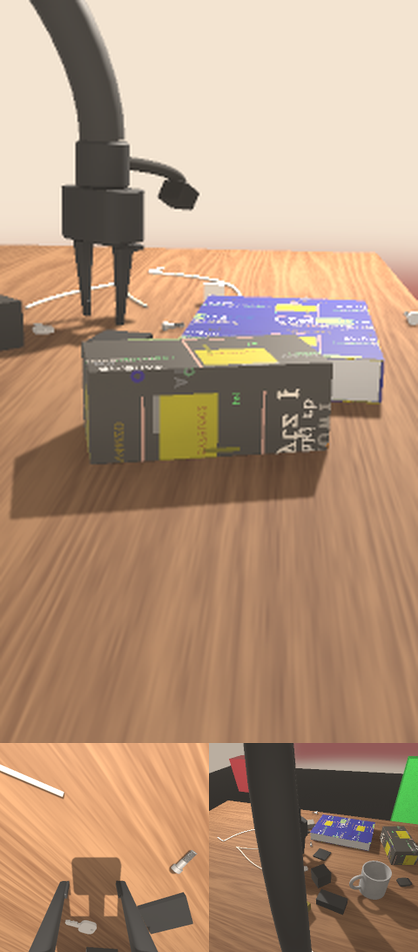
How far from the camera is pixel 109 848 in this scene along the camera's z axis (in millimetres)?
138

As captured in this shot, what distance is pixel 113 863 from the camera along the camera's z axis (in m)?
0.146

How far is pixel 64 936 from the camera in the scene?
20.1 centimetres

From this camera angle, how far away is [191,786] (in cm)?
11.7

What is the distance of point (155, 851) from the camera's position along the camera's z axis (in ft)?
0.466

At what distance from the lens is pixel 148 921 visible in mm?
182

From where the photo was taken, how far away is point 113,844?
137 millimetres
